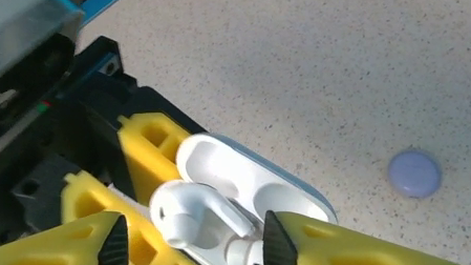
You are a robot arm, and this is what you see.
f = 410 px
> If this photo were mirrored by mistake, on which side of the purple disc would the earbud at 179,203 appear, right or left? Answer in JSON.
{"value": "right"}
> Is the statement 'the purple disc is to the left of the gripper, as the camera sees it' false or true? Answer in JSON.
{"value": "false"}
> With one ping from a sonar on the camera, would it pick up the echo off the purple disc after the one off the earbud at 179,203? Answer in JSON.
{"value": "yes"}
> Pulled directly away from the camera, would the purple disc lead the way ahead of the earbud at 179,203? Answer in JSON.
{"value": "yes"}
